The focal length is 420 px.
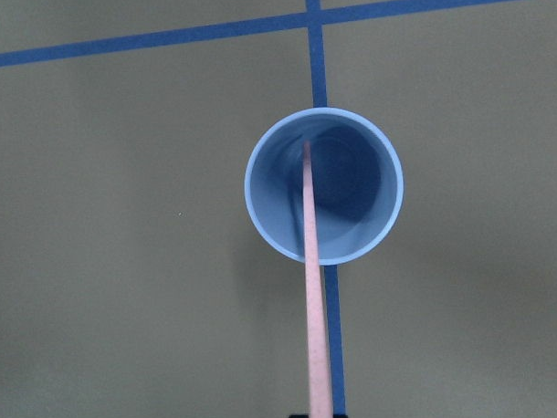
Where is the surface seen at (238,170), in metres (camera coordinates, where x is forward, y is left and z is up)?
(0.322, 0.030, 0.030)

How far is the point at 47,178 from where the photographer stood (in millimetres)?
346

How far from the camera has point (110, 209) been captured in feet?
1.126

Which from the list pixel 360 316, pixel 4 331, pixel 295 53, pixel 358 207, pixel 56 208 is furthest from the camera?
pixel 4 331

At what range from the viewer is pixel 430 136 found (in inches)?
11.72

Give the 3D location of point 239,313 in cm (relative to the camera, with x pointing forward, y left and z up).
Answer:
(34.3, 3.1, -8.5)

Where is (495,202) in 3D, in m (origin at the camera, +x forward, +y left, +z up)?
(0.299, -0.154, 0.005)

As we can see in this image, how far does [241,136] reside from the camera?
1.040 ft

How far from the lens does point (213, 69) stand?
12.26 inches

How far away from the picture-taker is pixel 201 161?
32.5cm

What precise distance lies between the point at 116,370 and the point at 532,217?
35.6cm

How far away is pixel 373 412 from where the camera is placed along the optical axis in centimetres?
34.1

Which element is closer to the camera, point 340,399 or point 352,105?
point 352,105

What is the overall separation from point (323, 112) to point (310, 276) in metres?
0.080

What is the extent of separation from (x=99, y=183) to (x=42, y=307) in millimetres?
125

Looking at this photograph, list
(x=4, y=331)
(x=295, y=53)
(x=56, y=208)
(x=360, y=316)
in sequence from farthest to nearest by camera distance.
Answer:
(x=4, y=331), (x=56, y=208), (x=360, y=316), (x=295, y=53)

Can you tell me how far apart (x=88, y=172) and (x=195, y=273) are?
118 millimetres

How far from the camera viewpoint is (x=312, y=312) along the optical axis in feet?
0.518

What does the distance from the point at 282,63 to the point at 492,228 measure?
0.192m

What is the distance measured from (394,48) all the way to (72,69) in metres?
0.241

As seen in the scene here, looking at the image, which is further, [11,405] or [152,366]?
[11,405]

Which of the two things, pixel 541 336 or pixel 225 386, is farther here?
pixel 225 386

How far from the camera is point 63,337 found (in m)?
0.371
